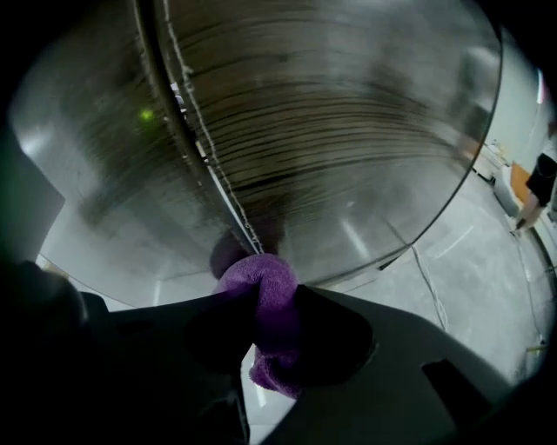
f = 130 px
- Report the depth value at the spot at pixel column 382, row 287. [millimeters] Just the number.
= 432
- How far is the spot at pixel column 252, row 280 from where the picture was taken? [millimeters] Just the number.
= 100
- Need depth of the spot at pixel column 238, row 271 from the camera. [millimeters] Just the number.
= 104
